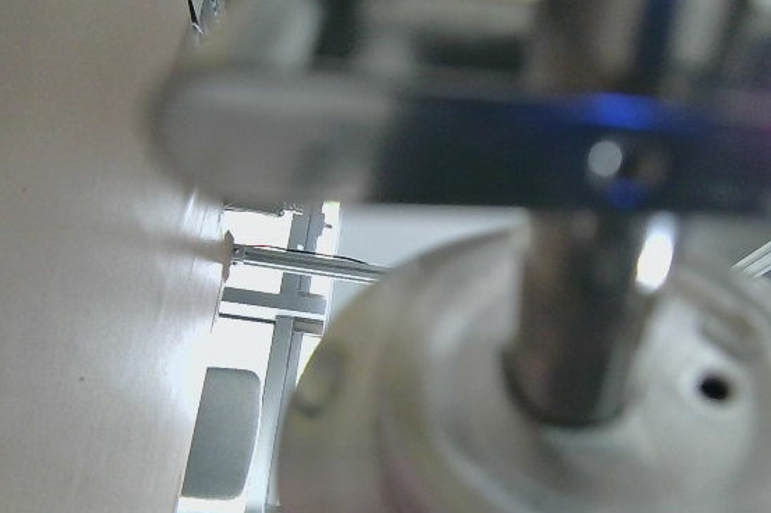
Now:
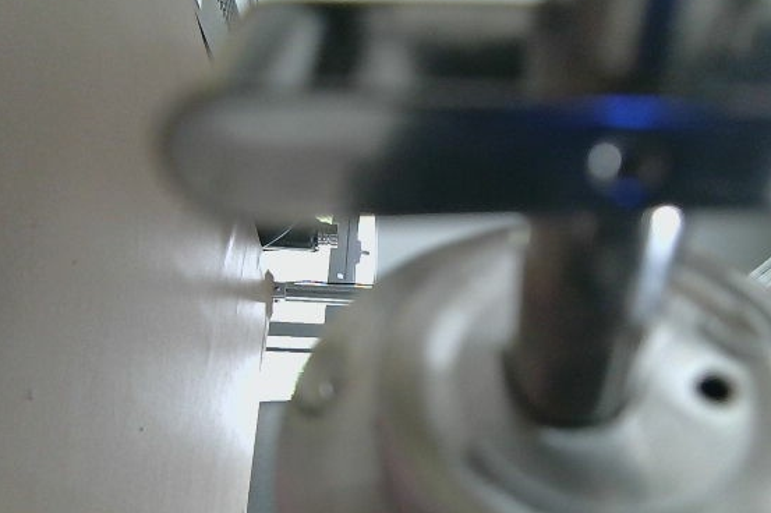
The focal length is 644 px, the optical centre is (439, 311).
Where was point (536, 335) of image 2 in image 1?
moved
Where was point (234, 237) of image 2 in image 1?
[197, 192]
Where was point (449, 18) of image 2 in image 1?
moved
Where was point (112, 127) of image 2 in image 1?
[78, 51]
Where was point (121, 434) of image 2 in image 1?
[60, 381]
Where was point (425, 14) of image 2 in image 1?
moved
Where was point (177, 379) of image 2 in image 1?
[124, 332]
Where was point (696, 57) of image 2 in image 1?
moved
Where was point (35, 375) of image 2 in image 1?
out of view
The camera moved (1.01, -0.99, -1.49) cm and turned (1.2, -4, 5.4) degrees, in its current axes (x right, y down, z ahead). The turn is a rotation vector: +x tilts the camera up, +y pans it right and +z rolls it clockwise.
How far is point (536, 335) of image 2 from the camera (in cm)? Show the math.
Match in image 1: it moved, so can't triangulate
Estimated depth ≈ 14.6 cm
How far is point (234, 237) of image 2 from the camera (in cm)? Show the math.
Match in image 1: (197, 192)
Lens distortion: small
With the camera's turn undone = (197, 192) rotated by (-1.2, 4, -5.4) degrees = (239, 229)
Shift in y = 229 − 237 = -8 px, too small to triangulate
Estimated depth ≈ 91.0 cm
